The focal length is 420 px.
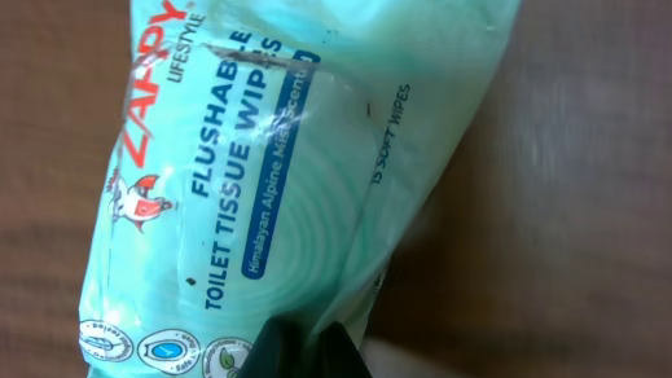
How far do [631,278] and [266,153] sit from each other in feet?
0.26

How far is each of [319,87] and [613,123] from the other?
0.206 ft

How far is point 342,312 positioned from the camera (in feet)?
0.28

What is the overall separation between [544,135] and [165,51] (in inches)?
3.15

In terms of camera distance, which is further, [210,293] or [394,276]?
[394,276]

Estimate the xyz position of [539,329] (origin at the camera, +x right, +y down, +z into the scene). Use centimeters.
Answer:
(4.5, 3.1, 9.5)

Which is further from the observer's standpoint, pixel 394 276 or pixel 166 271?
pixel 394 276

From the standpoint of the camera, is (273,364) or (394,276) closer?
(273,364)

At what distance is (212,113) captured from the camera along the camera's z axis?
7.4 cm

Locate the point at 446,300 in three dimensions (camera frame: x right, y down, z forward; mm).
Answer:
(26, 26, 99)

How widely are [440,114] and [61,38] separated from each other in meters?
0.11

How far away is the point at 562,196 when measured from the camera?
9.3 centimetres

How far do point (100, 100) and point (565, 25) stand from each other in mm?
119

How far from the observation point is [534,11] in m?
0.09

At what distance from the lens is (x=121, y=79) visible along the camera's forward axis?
0.377 feet

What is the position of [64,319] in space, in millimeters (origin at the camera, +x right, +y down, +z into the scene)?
(-84, 40, 124)

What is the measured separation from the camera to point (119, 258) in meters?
0.08

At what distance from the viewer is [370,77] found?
80 millimetres

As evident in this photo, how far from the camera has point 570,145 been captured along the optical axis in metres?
0.09

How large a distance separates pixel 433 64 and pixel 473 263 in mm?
46

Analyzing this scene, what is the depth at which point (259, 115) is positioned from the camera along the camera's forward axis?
0.07 meters
